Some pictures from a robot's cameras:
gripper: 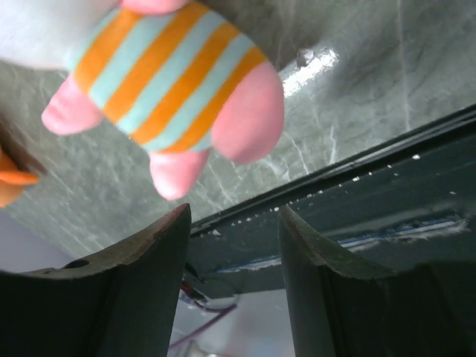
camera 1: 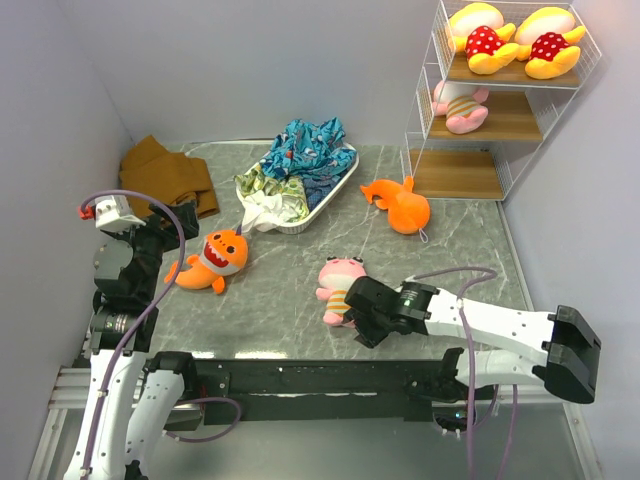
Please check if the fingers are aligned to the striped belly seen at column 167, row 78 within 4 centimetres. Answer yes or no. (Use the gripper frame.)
no
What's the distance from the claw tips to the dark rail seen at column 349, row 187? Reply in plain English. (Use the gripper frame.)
About 10.8 centimetres from the dark rail seen at column 349, row 187.
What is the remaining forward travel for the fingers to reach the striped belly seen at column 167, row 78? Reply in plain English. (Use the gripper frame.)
3.4 centimetres ahead.
